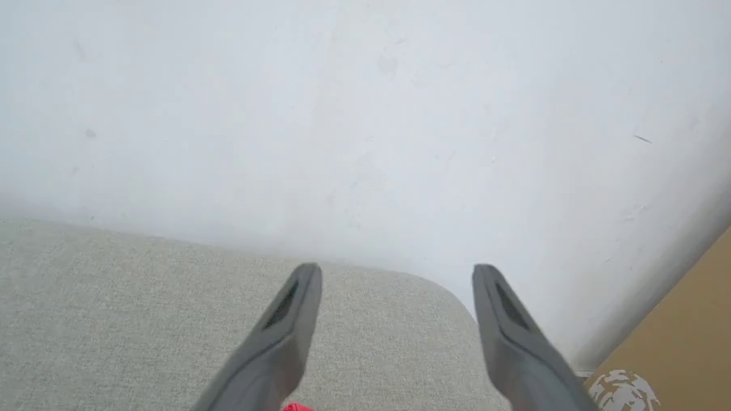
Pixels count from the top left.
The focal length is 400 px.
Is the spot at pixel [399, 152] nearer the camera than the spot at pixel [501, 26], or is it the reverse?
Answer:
The spot at pixel [501, 26].
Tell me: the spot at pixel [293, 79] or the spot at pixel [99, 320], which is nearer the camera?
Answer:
The spot at pixel [99, 320].
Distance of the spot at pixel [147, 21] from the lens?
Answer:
40.1 cm.
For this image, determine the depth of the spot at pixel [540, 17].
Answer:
42.8 cm.
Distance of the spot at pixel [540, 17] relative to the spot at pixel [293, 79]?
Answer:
27.8 cm.
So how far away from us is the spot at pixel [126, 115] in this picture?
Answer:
44.7 cm.
